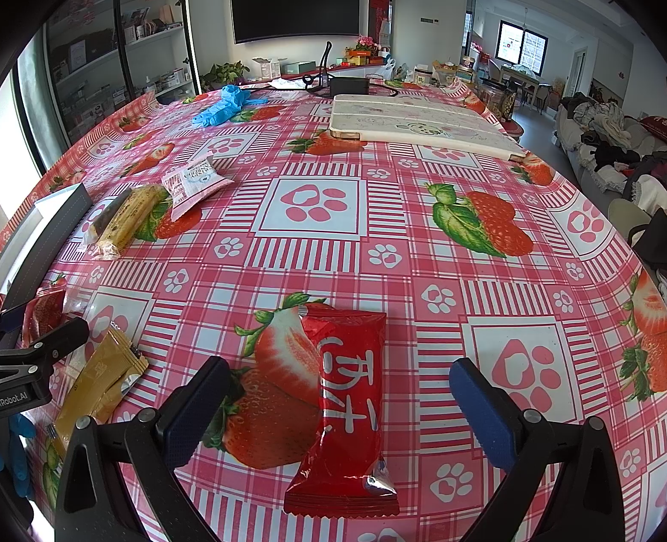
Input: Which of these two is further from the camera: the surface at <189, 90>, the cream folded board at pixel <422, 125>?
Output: That would be the surface at <189, 90>.
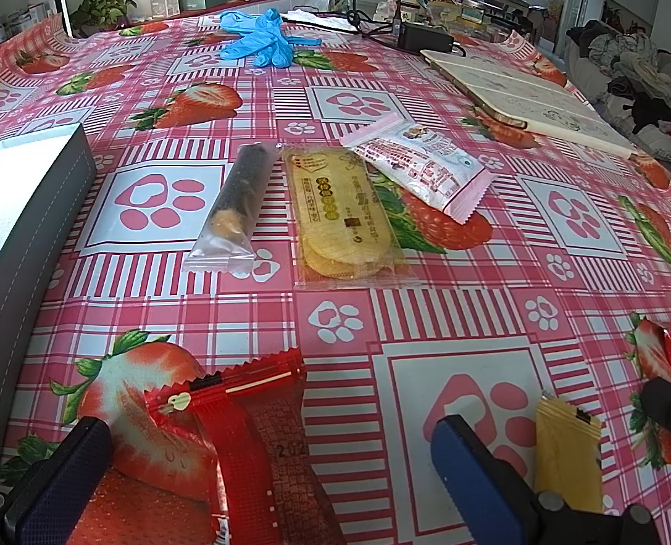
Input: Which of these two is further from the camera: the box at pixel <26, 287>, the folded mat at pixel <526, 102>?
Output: That would be the folded mat.
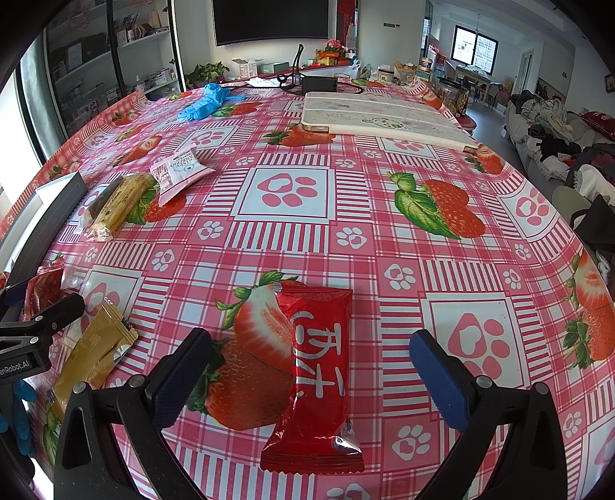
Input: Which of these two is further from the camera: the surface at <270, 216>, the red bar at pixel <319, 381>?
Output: That would be the surface at <270, 216>.
